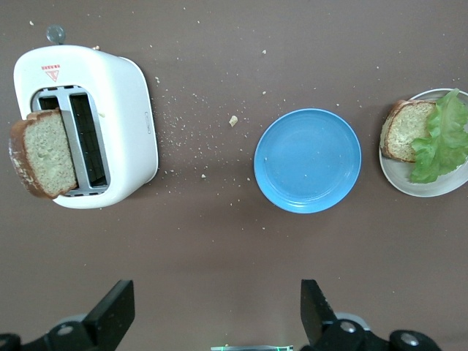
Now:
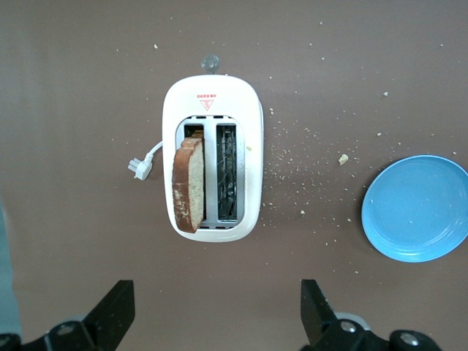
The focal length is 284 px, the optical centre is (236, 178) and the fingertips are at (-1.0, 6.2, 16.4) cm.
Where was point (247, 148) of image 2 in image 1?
[100, 115]
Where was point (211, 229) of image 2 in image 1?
[84, 196]
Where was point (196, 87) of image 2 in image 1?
[38, 59]
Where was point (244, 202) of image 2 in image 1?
[108, 167]
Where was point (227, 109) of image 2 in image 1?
[75, 78]
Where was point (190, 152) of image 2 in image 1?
[28, 122]
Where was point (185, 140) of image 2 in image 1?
[34, 112]
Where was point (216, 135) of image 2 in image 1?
[72, 105]
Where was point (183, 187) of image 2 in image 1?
[20, 155]
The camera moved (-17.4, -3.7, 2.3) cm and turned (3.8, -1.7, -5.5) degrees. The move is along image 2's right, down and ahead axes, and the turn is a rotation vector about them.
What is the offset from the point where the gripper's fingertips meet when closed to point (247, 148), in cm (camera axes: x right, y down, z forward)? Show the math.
In image 1: (100, 115)
Lens distortion: small
Corrected for the turn = (100, 115) rotated by (-3.8, 1.7, 5.5) degrees = (118, 123)
Parallax in x = 118 - 247 = -129 px
Pixels from centre = 118 - 236 = -118 px
Depth = (focal length × move right - pixels from centre × move ahead) / parallax = (284 × (-17.4) - (-118) × 2.3) / (-129) = (-4941.6 - (-271.4)) / (-129) = -4670.2 / (-129) = 36.2 cm
Right of the camera = (x - centre x) × depth / focal length = (247 - 236) × 36.2 / 284 = 1.4 cm
Down from the camera = (y - centre y) × depth / focal length = (148 - 178) × 36.2 / 284 = -3.8 cm
Offset = (right, down, depth) - fingertips = (1.4, -3.8, 36.2) - (-1.0, 6.2, 16.4) = (2.4, -10.0, 19.8) cm
If I closed now, would that point be between the fingertips? no
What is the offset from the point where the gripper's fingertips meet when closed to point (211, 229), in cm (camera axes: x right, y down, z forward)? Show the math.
In image 1: (84, 196)
Lens distortion: small
Corrected for the turn = (84, 196) rotated by (-3.8, 1.7, 5.5) degrees = (92, 200)
Parallax in x = 92 - 211 = -119 px
Pixels from centre = 92 - 236 = -144 px
Depth = (focal length × move right - pixels from centre × move ahead) / parallax = (284 × (-17.4) - (-144) × 2.3) / (-119) = (-4941.6 - (-331.2)) / (-119) = -4610.4 / (-119) = 38.7 cm
Right of the camera = (x - centre x) × depth / focal length = (211 - 236) × 38.7 / 284 = -3.4 cm
Down from the camera = (y - centre y) × depth / focal length = (229 - 178) × 38.7 / 284 = 6.9 cm
Offset = (right, down, depth) - fingertips = (-3.4, 6.9, 38.7) - (-1.0, 6.2, 16.4) = (-2.4, 0.7, 22.3) cm
If I closed now, would that point be between the fingertips? no
